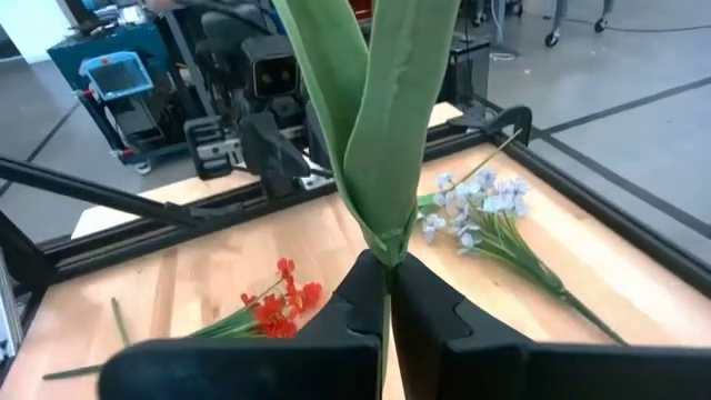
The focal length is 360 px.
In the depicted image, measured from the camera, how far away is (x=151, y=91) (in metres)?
2.209

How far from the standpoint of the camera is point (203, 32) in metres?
0.361

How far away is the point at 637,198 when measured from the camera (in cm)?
164.3

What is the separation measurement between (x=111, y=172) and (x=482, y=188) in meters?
2.750

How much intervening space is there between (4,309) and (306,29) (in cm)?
57.1

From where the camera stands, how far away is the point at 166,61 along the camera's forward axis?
216.8 centimetres

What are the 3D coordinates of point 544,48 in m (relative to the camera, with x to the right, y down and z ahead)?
(1.663, -1.360, 3.147)

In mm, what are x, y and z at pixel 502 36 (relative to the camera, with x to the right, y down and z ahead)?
(1438, -1636, 3513)

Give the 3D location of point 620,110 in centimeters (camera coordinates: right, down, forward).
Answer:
(165.8, -57.6, 223.5)

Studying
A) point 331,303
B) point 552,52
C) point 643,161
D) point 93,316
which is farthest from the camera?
point 552,52

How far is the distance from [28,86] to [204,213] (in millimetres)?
5554

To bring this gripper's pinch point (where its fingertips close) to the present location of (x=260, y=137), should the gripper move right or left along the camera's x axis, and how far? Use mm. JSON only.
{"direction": "left", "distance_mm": 95}

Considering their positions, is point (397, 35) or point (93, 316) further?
point (93, 316)

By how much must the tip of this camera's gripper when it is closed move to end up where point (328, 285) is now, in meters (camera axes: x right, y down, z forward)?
(-0.045, 0.082, 0.326)

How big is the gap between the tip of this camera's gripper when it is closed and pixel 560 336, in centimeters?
32.0

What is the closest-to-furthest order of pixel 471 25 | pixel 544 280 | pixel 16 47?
pixel 544 280 < pixel 471 25 < pixel 16 47

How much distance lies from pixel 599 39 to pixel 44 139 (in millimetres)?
4972

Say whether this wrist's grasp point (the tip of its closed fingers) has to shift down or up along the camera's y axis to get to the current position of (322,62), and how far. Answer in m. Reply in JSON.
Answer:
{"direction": "up", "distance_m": 0.053}

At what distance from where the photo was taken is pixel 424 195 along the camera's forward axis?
0.512m

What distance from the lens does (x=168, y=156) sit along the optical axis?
100.45 inches

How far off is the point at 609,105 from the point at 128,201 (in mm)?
2710

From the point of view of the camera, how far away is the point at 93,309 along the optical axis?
0.461 metres

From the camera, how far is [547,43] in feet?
10.494

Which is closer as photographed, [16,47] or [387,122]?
[387,122]

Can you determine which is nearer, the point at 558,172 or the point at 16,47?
the point at 558,172

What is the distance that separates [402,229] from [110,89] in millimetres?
2538

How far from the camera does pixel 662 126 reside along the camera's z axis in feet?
6.698
